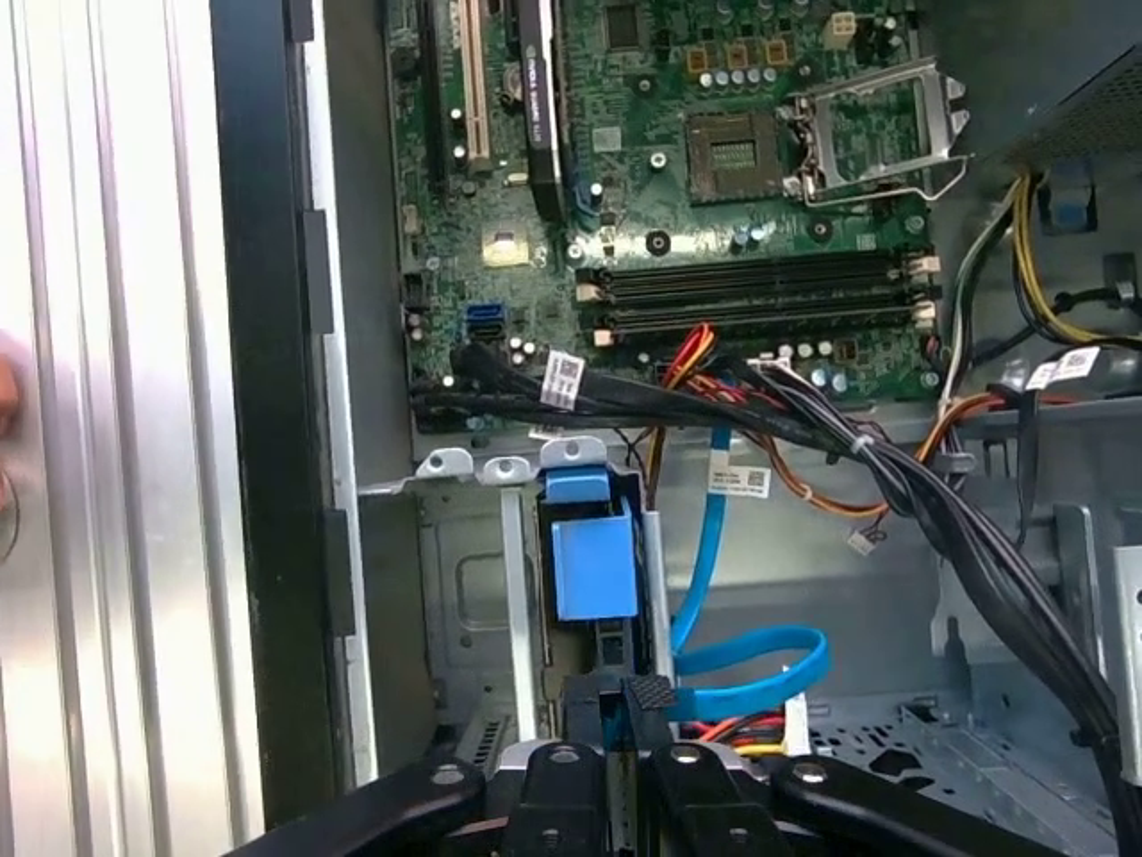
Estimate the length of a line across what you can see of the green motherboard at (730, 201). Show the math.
True span ≈ 24.1 cm
Edges: (400, 201), (923, 201)
Span in the image = 923 − 400 = 523 px
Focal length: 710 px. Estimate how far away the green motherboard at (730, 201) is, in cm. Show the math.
Depth = focal length × true span / span in the image = 710 × 24.1 / 523 = 32.7 cm
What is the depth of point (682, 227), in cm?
32.8
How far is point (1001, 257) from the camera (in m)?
0.328
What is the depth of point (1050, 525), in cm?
25.8
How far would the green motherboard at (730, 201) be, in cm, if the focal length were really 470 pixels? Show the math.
Depth = focal length × true span / span in the image = 470 × 24.1 / 523 = 21.7 cm
